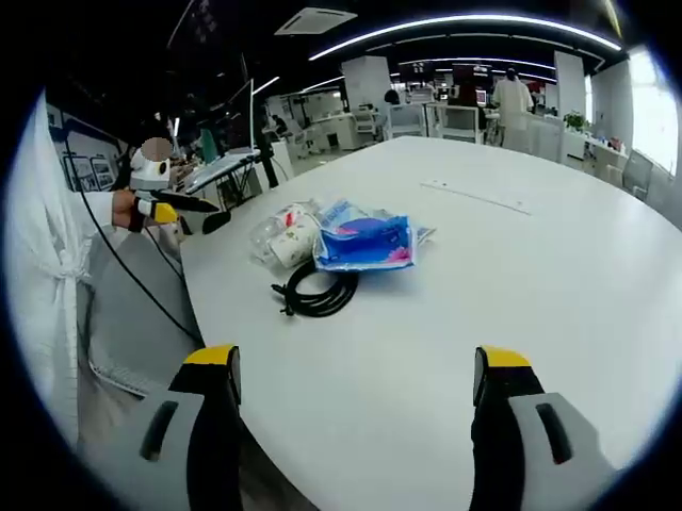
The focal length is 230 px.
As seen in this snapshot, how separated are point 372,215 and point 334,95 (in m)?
5.967

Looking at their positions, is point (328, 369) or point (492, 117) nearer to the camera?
point (328, 369)

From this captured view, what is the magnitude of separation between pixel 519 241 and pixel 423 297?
0.706ft

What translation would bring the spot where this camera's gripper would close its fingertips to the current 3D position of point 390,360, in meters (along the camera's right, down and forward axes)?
(0.029, 0.060, 0.083)

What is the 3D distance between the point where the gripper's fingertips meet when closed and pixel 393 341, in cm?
11.6

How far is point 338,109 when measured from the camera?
5.032 metres

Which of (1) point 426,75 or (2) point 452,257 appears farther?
(1) point 426,75

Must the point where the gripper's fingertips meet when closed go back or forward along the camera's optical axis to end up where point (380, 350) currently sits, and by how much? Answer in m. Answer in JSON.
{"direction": "forward", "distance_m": 0.094}

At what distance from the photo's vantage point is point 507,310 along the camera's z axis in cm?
22.0

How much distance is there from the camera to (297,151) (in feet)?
14.935

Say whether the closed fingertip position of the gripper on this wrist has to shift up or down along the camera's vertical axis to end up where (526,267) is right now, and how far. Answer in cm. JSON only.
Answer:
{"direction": "up", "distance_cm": 2.7}

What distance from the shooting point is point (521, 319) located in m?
0.203

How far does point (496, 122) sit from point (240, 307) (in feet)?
10.936

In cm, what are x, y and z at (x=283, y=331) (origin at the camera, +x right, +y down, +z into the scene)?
(-8.5, 10.5, 26.2)

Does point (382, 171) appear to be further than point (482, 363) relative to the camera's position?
Yes

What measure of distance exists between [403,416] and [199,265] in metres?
0.485

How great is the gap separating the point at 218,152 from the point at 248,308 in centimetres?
136.3

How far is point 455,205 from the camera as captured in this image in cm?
43.0

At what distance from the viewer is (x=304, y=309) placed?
0.902 ft

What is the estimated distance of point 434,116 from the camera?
291.5cm

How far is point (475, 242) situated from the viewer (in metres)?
0.330

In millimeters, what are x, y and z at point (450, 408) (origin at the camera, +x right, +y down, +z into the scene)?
(90, 146, 153)

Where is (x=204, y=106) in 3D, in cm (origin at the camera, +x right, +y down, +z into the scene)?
(-106.8, -102.7, 112.1)

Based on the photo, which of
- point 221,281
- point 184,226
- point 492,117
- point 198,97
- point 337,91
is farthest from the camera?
point 337,91

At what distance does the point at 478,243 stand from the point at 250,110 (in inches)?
27.18

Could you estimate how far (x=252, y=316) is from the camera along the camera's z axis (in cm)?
28.9

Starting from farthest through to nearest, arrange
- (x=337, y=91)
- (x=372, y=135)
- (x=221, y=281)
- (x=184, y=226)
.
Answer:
(x=337, y=91) → (x=372, y=135) → (x=184, y=226) → (x=221, y=281)
